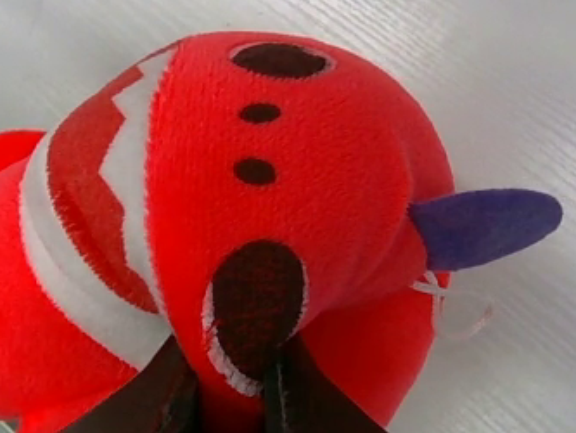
Depth reading at the spot at pixel (478, 355) (centimetres)? Tell me briefly.
About 28.3 centimeters from the camera.
From this vantage point, how far off is the spot at pixel (512, 411) (centimetres)? Tell me briefly.
That's 28.1 centimeters.
distance from camera to the spot at pixel (201, 64) (centimetres)? Tell me briefly.
14.7 centimeters.
The spot at pixel (106, 144) is how far from the camera (centimetres)? Tell me briefly.
Approximately 13.9 centimeters.
